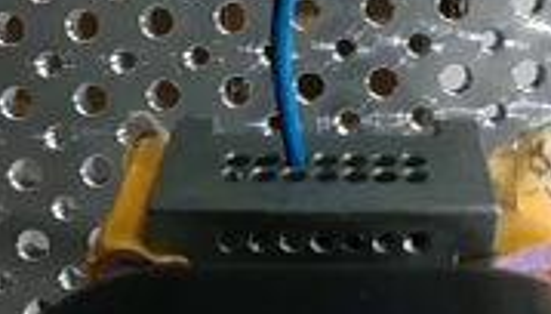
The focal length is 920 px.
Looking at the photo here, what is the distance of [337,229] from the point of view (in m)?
0.116

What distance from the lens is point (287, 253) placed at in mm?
119

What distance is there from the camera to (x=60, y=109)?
0.849 ft

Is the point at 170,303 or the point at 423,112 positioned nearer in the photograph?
the point at 170,303

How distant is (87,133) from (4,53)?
0.031 metres

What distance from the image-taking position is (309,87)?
258 mm

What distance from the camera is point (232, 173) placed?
125 millimetres

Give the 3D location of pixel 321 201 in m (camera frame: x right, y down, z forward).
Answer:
(0.006, 0.006, 0.117)

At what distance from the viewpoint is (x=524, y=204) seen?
0.406 ft

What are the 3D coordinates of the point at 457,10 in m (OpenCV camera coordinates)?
(0.050, -0.041, 0.253)

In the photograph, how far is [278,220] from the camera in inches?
4.59

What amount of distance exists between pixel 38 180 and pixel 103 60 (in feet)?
0.128

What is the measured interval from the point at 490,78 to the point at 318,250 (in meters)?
0.149

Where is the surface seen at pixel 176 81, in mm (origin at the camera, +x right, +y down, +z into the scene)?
(-27, -21, 256)

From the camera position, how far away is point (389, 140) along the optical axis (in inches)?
5.06

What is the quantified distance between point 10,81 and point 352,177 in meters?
0.160

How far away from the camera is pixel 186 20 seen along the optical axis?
0.830 ft
